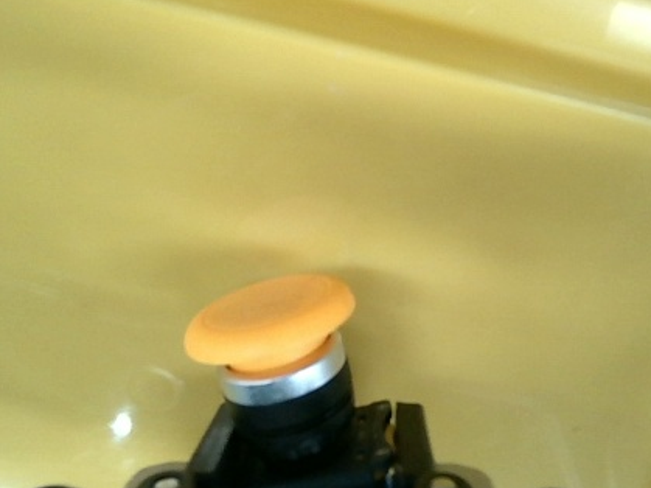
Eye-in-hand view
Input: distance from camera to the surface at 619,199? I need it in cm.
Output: From the viewpoint of this photo, the surface at 619,199 is 15.8cm away.
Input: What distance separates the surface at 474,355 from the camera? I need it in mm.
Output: The surface at 474,355 appears at a camera distance of 179mm.
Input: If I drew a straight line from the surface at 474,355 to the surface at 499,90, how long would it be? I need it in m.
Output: The direct distance between the surface at 474,355 and the surface at 499,90 works out to 0.078m.
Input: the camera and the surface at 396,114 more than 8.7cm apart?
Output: Yep.
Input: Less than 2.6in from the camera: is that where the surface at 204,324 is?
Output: Nope.
